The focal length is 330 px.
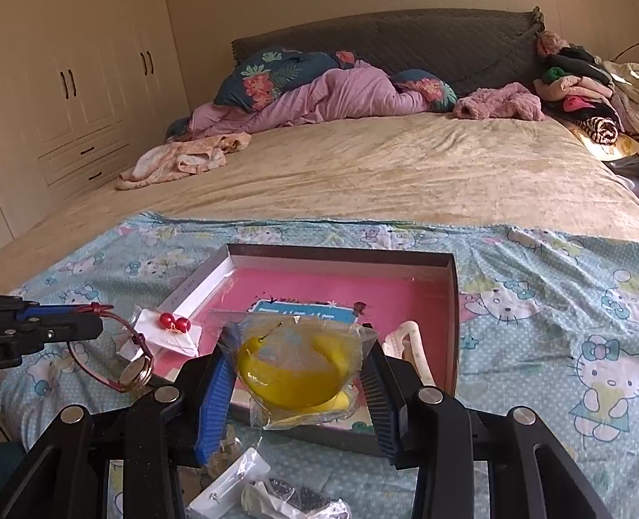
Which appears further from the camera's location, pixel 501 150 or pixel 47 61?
pixel 47 61

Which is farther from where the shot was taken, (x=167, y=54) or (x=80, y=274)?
(x=167, y=54)

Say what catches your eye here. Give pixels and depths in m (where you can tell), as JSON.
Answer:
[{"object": "blue Hello Kitty sheet", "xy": [567, 306], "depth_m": 0.282}, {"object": "box", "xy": [451, 312]}, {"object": "yellow bangle", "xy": [295, 367]}]

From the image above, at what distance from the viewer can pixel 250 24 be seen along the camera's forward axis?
2018 millimetres

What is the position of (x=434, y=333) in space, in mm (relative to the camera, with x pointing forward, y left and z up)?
(300, -112, -72)

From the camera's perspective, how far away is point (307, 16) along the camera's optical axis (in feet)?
6.11

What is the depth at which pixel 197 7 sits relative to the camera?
2.04 meters

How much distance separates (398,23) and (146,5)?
83.93 inches

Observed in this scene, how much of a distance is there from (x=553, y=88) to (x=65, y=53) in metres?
2.98

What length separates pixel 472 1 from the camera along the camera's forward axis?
1409mm

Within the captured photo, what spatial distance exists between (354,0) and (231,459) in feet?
7.93

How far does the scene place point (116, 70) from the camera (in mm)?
1844

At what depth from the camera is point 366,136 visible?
42.32 inches

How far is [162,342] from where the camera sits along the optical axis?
29.6 centimetres

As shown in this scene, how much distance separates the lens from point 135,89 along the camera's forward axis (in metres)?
2.07

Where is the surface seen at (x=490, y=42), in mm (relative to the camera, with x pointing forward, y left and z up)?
(1404, -1024, 1245)

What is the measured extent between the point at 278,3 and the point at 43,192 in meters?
2.13

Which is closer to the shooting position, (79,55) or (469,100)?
(469,100)
